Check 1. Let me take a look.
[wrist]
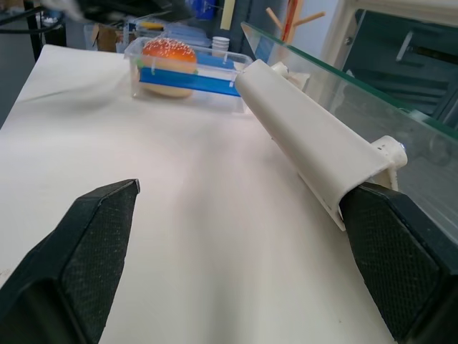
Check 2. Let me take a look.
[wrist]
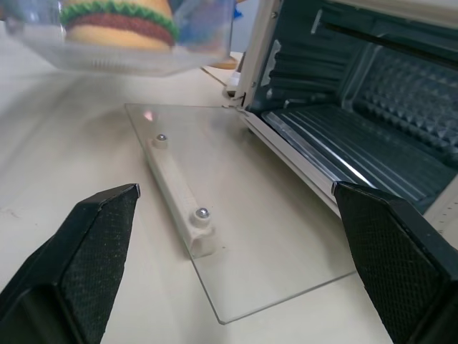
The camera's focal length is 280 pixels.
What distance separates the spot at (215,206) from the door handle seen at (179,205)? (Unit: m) About 0.043m
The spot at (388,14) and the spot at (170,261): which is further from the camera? The spot at (388,14)
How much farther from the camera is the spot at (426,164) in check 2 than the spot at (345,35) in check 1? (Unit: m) 0.084m
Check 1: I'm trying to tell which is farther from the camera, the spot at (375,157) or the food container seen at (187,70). The food container seen at (187,70)
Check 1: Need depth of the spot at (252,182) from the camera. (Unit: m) About 0.302m
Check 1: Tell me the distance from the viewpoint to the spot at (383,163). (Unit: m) About 0.089m
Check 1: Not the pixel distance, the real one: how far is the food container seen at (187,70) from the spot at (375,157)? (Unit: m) About 0.363m
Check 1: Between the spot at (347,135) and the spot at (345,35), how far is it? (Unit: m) About 0.210m
